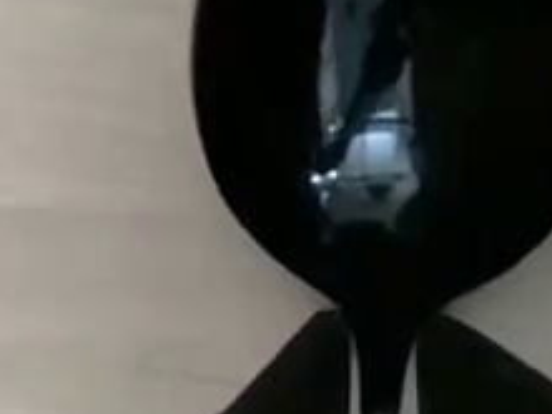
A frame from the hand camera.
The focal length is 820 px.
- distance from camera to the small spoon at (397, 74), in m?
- Estimated at 0.084m.
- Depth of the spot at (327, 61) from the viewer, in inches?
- Looks like 3.3in.
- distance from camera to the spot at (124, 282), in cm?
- The depth is 10.3cm.
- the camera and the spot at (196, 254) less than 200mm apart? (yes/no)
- yes
